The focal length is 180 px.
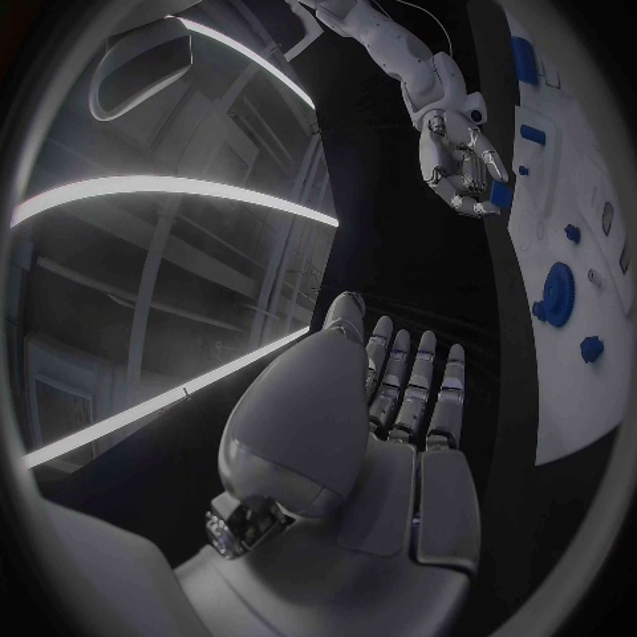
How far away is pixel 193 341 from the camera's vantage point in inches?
79.55

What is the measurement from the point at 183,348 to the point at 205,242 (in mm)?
1117

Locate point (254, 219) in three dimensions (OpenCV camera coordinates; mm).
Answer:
(-944, -1133, 2284)

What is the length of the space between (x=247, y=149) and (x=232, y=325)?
1978mm

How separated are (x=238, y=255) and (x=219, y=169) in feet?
3.067

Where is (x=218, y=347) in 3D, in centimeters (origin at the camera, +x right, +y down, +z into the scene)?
(-145.7, 30.2, 229.9)

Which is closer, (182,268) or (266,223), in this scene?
(182,268)

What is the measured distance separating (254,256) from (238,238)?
0.329 m

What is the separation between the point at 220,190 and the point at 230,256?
0.980 metres

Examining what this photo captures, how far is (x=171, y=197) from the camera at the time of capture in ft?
4.051

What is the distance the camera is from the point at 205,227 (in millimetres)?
1776

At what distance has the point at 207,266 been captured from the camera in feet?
6.203

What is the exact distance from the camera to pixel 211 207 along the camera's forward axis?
1778 millimetres

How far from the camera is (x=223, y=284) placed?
6.893 feet

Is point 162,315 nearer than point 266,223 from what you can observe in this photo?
Yes

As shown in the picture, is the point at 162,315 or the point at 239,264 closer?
the point at 162,315

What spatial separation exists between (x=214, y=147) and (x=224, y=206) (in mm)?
606

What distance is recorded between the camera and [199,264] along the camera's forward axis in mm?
1807

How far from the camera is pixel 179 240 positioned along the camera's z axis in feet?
5.098

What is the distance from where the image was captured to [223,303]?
2201 millimetres

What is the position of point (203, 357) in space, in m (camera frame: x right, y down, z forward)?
(-1.621, 0.412, 2.158)
